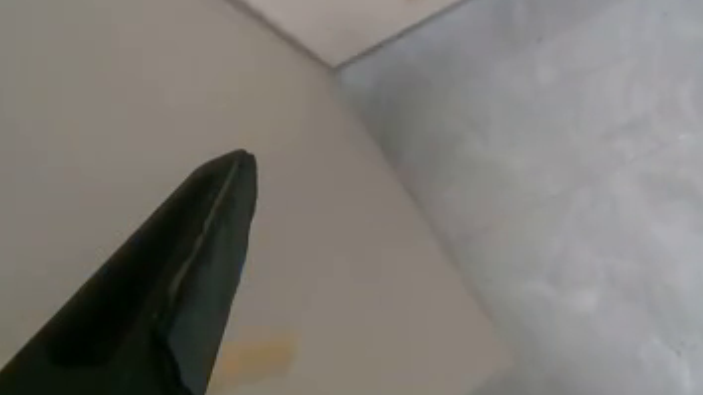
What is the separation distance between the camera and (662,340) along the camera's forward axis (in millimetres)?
651

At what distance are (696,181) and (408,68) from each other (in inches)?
14.58

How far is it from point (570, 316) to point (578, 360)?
1.88 inches

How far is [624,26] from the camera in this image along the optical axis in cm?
72.1

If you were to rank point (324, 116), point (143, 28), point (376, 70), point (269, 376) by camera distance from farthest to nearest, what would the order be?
point (376, 70)
point (324, 116)
point (143, 28)
point (269, 376)

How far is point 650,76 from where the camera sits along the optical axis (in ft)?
2.302

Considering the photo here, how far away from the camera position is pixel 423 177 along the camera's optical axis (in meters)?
0.787

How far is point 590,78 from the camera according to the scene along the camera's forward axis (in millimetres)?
728

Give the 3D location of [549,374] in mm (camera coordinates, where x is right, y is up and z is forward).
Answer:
(219, -195, 693)

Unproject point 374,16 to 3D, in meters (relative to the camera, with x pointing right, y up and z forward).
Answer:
(0.028, 0.194, 0.699)

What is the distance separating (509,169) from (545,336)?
0.196 meters

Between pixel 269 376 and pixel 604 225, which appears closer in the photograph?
pixel 269 376

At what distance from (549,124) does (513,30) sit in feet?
0.417

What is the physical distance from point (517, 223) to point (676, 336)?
0.211 metres

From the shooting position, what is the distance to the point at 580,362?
68.2 cm

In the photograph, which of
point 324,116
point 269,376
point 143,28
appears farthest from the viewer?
point 324,116

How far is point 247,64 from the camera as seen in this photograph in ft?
1.766

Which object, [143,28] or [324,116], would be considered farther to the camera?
[324,116]

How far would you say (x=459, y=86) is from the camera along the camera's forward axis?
2.584ft

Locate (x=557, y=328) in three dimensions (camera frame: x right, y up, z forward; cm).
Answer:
(23.0, -14.6, 69.9)

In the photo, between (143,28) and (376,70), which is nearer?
(143,28)

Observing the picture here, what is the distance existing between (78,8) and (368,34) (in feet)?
1.322

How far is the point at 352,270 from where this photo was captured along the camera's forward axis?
1.521 feet
